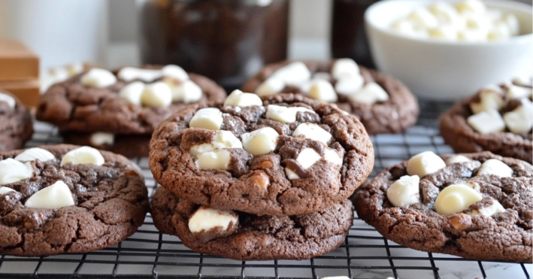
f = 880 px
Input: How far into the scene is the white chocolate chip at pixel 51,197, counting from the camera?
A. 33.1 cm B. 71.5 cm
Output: A.
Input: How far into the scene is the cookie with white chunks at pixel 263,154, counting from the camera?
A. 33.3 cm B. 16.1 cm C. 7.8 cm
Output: A.
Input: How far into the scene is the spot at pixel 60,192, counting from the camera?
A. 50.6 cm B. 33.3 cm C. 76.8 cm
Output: B.
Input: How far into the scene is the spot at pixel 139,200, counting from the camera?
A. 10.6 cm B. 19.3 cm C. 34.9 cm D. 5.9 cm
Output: C.
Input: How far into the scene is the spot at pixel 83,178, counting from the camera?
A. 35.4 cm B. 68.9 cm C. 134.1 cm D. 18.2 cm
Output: A.
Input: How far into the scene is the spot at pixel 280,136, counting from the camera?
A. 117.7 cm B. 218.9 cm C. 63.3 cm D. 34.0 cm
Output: D.
